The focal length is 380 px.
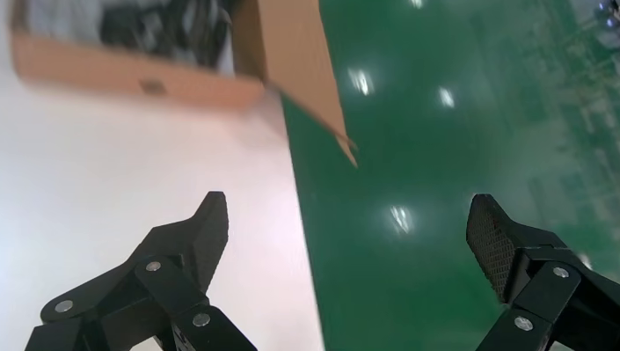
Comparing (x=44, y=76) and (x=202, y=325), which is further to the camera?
(x=44, y=76)

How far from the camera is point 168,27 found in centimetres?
34.6

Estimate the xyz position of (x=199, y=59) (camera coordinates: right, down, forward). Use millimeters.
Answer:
(-100, -105, 352)

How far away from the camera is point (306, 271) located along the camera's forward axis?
0.350 metres

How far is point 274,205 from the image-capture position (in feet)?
1.162

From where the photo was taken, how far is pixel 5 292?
241 millimetres

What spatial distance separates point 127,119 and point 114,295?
24.9cm

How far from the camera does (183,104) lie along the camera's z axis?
0.340 meters

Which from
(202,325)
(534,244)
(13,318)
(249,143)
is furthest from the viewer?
(249,143)

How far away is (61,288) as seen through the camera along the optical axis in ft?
0.835

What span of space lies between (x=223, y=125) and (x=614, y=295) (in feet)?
1.033

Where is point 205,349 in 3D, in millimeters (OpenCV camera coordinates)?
(-21, 35, 76)

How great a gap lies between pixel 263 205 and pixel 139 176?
0.105 m

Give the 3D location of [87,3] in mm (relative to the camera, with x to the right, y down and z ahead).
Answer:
(-178, -137, 315)

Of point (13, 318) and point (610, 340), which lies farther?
point (13, 318)

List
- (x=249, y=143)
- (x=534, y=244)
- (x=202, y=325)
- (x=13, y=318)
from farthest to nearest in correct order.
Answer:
(x=249, y=143) → (x=13, y=318) → (x=534, y=244) → (x=202, y=325)

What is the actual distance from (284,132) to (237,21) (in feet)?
0.390

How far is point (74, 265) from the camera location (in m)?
0.263

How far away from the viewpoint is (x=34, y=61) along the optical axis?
0.274 m

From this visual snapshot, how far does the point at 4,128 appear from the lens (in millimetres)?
268

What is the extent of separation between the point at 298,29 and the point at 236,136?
13.8 centimetres

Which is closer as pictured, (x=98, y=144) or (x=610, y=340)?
(x=610, y=340)

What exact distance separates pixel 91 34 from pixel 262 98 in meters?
0.152
